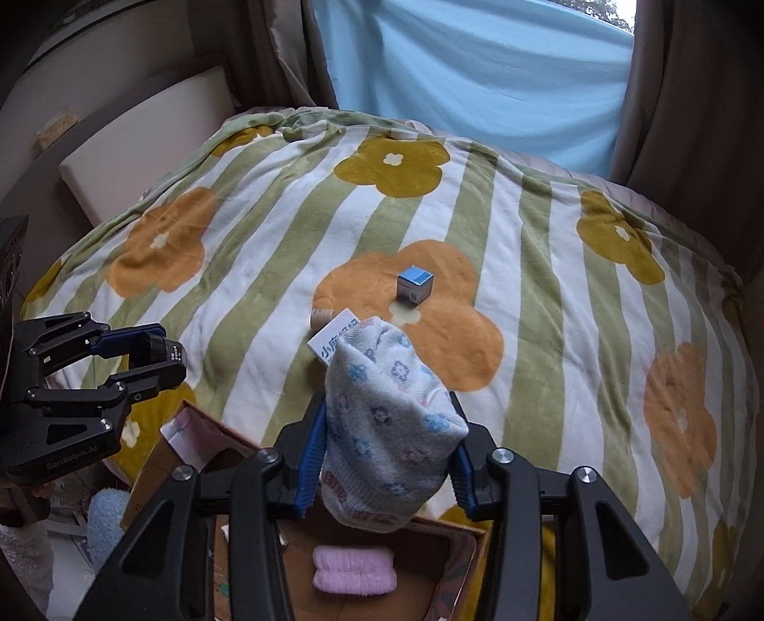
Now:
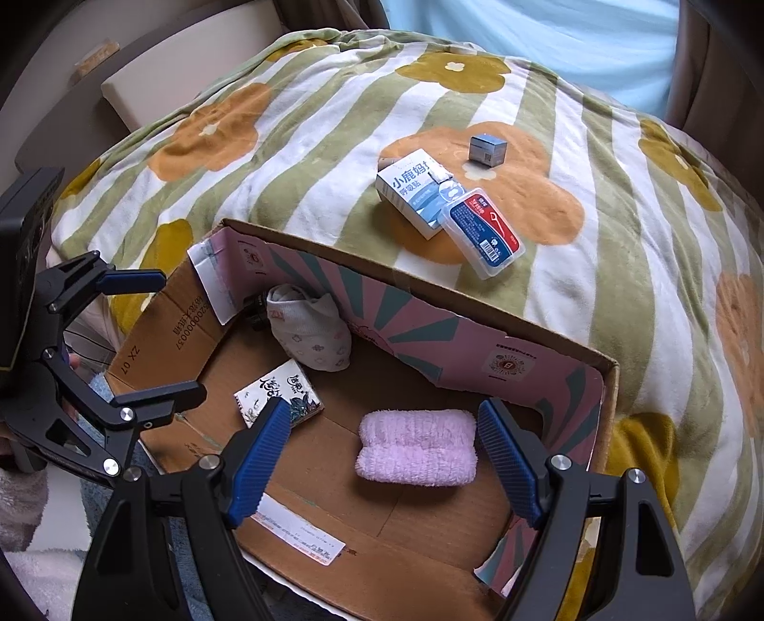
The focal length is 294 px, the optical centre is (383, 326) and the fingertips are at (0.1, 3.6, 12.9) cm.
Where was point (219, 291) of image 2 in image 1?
[190, 453]
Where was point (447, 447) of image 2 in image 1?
[372, 574]
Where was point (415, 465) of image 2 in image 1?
[352, 584]
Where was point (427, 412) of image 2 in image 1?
[357, 551]
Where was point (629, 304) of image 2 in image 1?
[534, 443]
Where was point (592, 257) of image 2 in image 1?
[504, 400]
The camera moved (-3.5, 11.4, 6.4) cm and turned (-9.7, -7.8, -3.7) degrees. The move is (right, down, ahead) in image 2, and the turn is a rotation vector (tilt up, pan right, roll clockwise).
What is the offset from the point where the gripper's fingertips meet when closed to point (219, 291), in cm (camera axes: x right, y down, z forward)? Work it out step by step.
Same point in image 1: (190, 453)
Lens distortion: too large to triangulate
Depth ≈ 23.8 cm
Right of the camera ≈ -15.0 cm
Down from the camera ≈ -3.2 cm
Offset = (right, down, depth) - fingertips = (-15.0, -3.2, 23.8) - (0.1, 3.6, 12.9) = (-15.1, -6.8, 10.9) cm
If I closed now, would that point be between the fingertips? no
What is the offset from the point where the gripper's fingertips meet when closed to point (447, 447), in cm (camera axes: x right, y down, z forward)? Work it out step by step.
Same point in image 1: (372, 574)
Lens distortion: too large to triangulate
Depth ≈ 17.2 cm
Right of the camera ≈ 4.1 cm
Down from the camera ≈ 7.7 cm
Offset = (right, down, depth) - fingertips = (4.1, 7.7, 17.2) - (0.1, 3.6, 12.9) = (4.0, 4.1, 4.3) cm
If I closed now, would that point be between the fingertips? no
